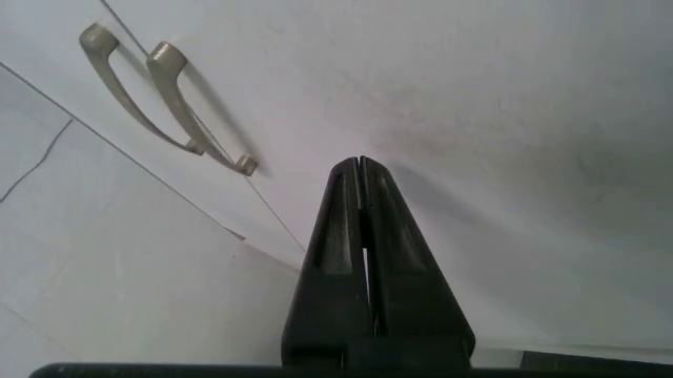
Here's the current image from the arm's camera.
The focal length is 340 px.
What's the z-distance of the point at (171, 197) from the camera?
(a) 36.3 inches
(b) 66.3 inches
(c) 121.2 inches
a
